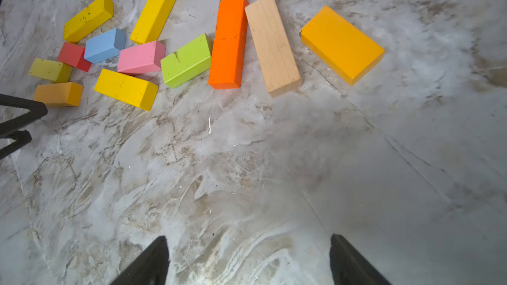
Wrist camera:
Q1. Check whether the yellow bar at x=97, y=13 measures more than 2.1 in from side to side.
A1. No.

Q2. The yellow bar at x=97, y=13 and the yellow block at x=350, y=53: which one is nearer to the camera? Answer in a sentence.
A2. For the yellow bar at x=97, y=13 versus the yellow block at x=350, y=53, closer to the camera is the yellow block.

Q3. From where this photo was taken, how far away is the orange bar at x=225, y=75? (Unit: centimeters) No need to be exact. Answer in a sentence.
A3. Measured from the camera, the orange bar at x=225, y=75 is 19 cm away.

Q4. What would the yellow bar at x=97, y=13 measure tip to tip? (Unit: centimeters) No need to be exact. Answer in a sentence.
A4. Lengthwise, the yellow bar at x=97, y=13 comes in at around 10 cm.

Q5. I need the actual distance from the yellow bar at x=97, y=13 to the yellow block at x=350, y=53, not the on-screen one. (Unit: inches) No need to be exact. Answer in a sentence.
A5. The vector from the yellow bar at x=97, y=13 to the yellow block at x=350, y=53 has a length of 14 in.

